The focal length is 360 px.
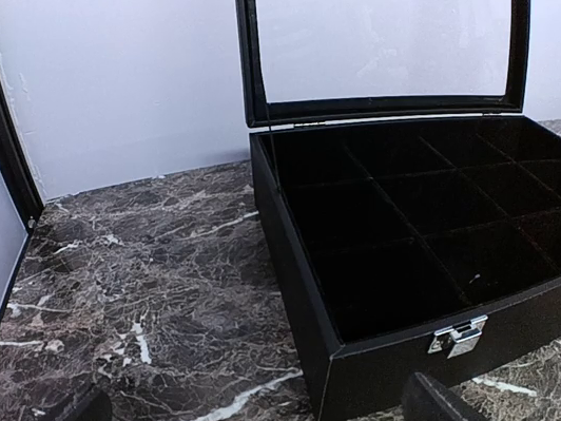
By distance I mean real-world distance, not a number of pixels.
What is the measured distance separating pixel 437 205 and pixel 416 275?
3.37 inches

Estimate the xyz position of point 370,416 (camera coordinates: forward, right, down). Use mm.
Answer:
(183, 54, 118)

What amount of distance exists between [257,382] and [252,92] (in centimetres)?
24.4

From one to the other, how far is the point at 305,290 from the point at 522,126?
1.226 feet

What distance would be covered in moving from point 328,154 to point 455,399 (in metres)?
0.279

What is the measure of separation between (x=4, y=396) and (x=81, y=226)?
207mm

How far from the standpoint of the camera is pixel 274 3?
32.7 cm

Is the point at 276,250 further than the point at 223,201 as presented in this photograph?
No

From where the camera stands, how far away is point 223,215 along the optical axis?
0.355 m

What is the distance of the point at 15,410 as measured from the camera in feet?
0.559

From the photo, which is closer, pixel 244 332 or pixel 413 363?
pixel 413 363

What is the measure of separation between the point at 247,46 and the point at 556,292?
29.8 centimetres

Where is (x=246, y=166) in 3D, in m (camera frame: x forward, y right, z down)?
(0.443, -0.042, -0.055)

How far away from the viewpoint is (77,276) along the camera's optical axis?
0.284 m

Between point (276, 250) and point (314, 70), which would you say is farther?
point (314, 70)

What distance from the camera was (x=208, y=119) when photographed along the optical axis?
0.446m

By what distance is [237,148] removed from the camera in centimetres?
47.9

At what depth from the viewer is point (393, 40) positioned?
1.262 ft

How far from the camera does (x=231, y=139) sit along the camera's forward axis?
47.0 centimetres

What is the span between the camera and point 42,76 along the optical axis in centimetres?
35.1

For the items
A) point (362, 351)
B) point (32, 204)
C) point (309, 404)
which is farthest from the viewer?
point (32, 204)

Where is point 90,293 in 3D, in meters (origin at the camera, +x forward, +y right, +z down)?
(0.267, -0.157, 0.070)

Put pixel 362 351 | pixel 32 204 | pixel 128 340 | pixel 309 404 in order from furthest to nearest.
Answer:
pixel 32 204 → pixel 128 340 → pixel 309 404 → pixel 362 351
